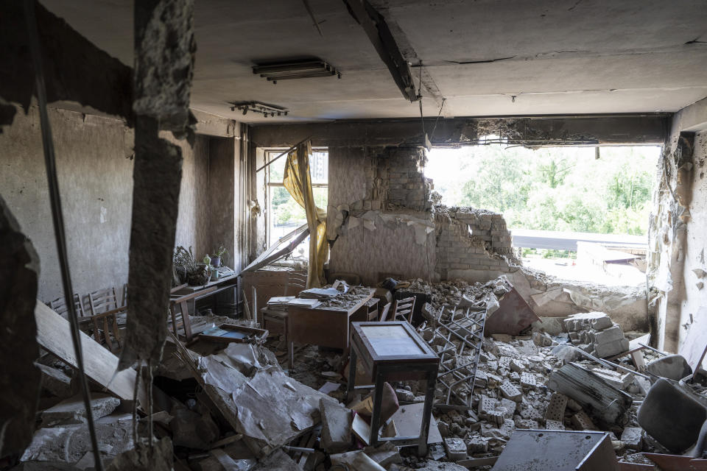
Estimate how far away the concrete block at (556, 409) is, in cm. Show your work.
Opposite edges: (559, 393), (553, 420)
Real size ≈ 28.5 cm
Size in the image = √((559 − 553)² + (420 − 393)²) = 28 px
Focal length ≈ 430 px
Depth = focal length × real size / size in the image = 430 × 28.5 / 28 = 437.7 cm
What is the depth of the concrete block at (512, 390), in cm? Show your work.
Opposite edges: (501, 384), (521, 401)
Real size ≈ 29.9 cm
Size in the image = √((521 − 501)² + (401 − 384)²) = 26 px
Depth = focal length × real size / size in the image = 430 × 29.9 / 26 = 494.5 cm
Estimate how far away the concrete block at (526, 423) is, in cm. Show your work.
Opposite edges: (515, 421), (538, 426)
Real size ≈ 24.8 cm
Size in the image = √((538 − 515)² + (426 − 421)²) = 24 px
Depth = focal length × real size / size in the image = 430 × 24.8 / 24 = 444.3 cm
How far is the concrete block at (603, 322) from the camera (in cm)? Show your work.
Opposite edges: (591, 326), (611, 319)
Real size ≈ 29.7 cm
Size in the image = √((611 − 591)² + (326 − 319)²) = 21 px
Depth = focal length × real size / size in the image = 430 × 29.7 / 21 = 608.1 cm
